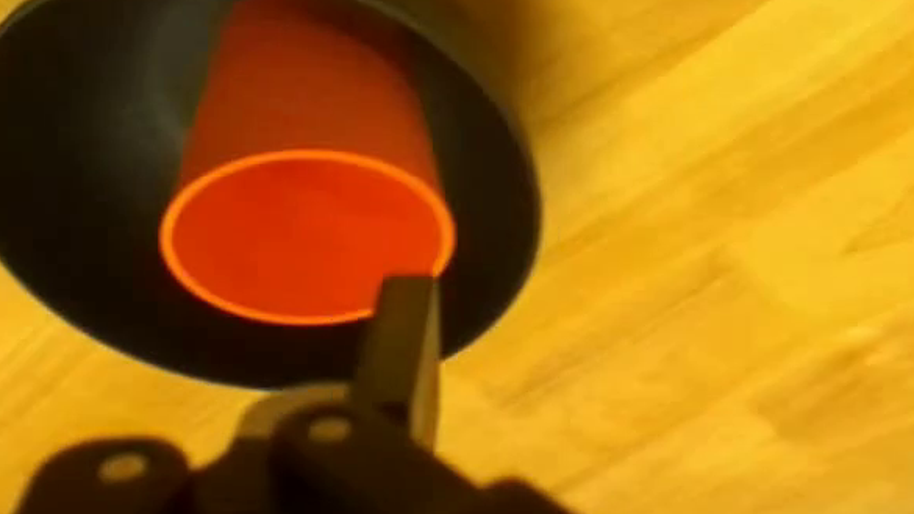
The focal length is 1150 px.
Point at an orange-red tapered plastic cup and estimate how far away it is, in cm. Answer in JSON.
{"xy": [307, 214], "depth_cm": 36.3}
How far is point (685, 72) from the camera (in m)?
0.399
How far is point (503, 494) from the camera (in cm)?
9.7
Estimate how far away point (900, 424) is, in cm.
53.6
